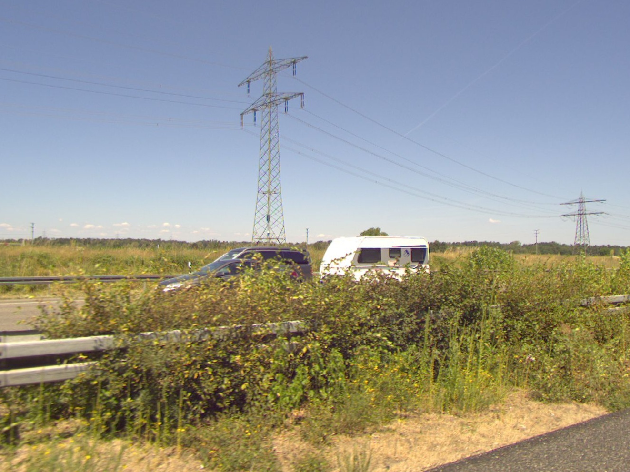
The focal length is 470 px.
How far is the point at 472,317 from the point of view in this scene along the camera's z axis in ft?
19.2

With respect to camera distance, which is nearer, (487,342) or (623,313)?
(487,342)

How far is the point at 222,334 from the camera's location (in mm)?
3995

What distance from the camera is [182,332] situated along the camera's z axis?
381cm

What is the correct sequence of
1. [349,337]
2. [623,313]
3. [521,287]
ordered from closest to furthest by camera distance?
[349,337] < [521,287] < [623,313]

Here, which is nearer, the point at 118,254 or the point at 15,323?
the point at 15,323

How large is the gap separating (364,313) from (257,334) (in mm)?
1155

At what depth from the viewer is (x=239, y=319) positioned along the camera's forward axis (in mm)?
3911

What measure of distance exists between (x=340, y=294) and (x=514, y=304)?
2.92 meters

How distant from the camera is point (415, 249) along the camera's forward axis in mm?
23037

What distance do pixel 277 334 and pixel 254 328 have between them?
37 cm

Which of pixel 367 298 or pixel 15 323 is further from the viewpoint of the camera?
pixel 367 298

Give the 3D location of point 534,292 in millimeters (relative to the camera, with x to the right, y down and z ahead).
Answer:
(2898, 722, 6415)

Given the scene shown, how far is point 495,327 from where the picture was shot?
5.53 meters

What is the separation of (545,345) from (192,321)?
13.5 feet

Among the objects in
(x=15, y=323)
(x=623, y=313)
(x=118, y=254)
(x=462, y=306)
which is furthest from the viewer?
(x=118, y=254)

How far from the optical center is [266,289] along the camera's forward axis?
176 inches

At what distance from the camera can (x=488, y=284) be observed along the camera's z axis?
5.94m

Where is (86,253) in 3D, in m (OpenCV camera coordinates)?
(-11.94, 0.87, 23.81)

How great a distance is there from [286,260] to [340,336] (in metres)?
0.91

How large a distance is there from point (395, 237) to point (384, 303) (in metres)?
17.4

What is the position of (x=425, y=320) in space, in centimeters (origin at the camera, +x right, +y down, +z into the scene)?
(123, 92, 536)

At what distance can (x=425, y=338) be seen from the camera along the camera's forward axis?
5.42m
